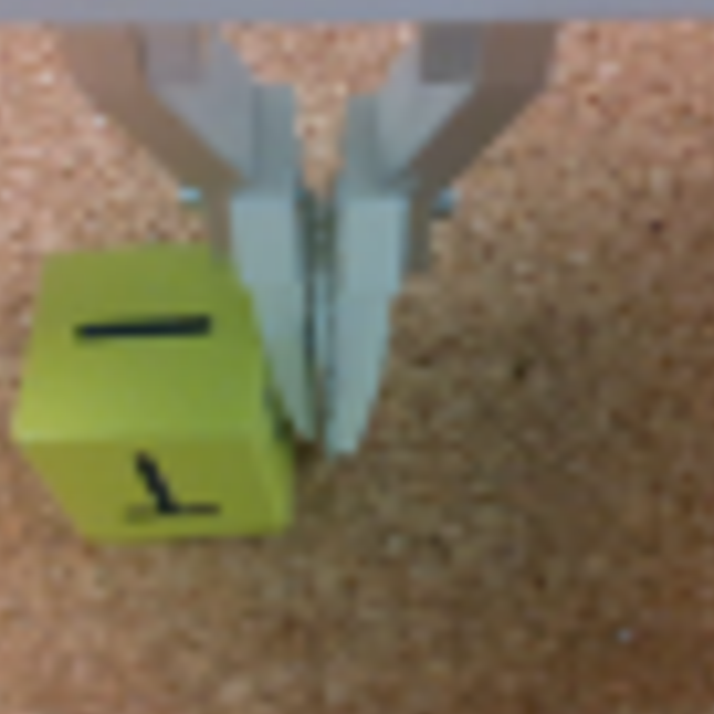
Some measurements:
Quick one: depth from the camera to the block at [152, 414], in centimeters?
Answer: 21.6cm
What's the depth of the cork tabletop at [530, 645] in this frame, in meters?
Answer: 0.164m
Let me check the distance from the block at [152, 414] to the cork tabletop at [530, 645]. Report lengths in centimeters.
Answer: 8.9cm
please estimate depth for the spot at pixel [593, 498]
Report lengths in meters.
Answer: 0.176m
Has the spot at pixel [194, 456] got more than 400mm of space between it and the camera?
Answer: no
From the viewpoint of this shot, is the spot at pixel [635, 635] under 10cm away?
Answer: no
